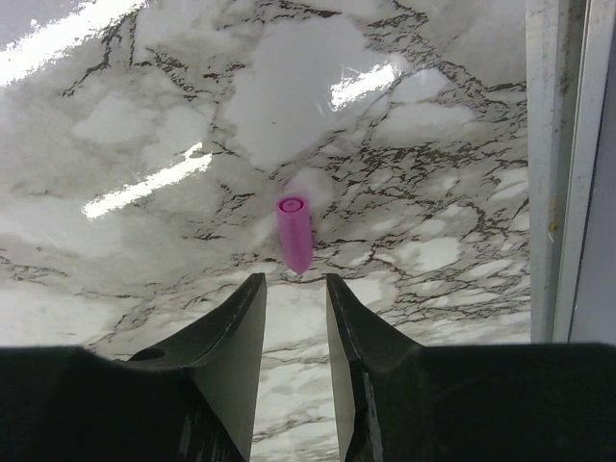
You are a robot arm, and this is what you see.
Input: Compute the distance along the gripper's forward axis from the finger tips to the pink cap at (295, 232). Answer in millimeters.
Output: Around 14 millimeters.
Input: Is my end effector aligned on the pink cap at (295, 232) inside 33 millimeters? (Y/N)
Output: Y.
